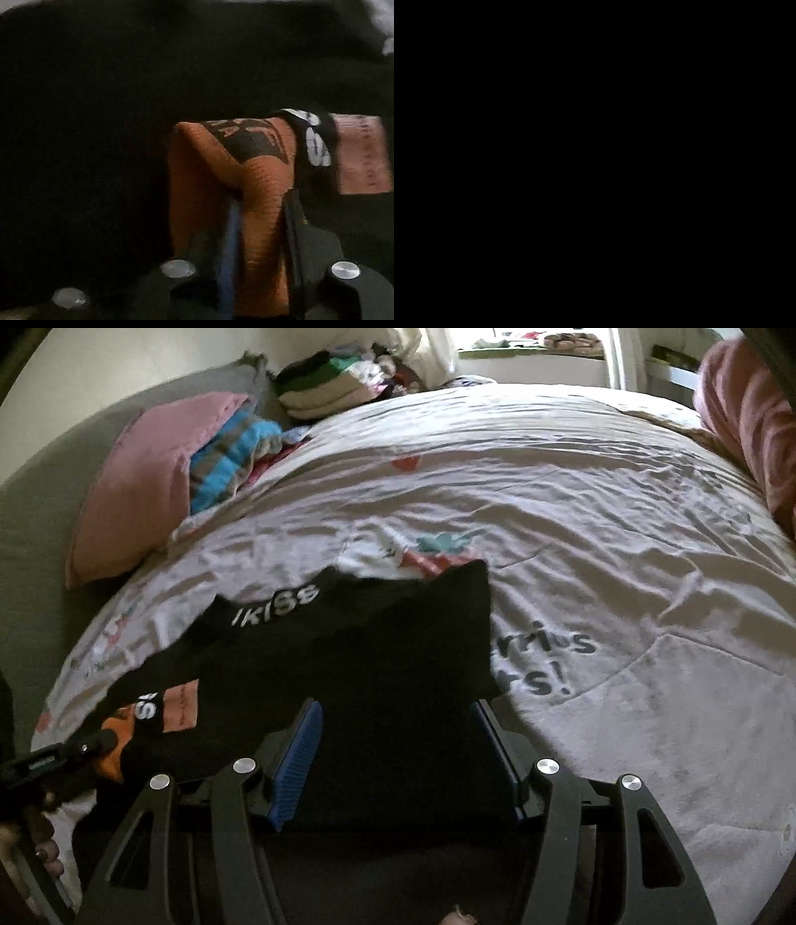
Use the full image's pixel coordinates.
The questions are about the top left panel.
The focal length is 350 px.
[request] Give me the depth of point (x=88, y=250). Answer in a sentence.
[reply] The z-distance from the camera to point (x=88, y=250) is 0.130 m.
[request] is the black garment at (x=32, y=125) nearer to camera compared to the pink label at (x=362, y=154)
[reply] Yes
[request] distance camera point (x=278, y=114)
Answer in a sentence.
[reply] The depth of point (x=278, y=114) is 0.167 m.
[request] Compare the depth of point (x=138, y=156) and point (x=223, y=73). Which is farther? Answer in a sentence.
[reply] Given point (x=138, y=156) and point (x=223, y=73), the farther one from the lens is point (x=223, y=73).
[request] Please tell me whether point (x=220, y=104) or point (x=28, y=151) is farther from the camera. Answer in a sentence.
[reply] Of point (x=220, y=104) and point (x=28, y=151), the more distant from the viewpoint is point (x=220, y=104).
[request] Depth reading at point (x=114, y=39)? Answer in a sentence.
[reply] The camera's distance to point (x=114, y=39) comes out to 0.169 m.
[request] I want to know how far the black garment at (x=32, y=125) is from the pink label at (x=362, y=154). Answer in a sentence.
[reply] The real-world distance between the black garment at (x=32, y=125) and the pink label at (x=362, y=154) is approximately 0.167 m.
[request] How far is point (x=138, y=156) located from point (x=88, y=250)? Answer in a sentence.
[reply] The segment joining point (x=138, y=156) and point (x=88, y=250) has a length of 0.045 m.
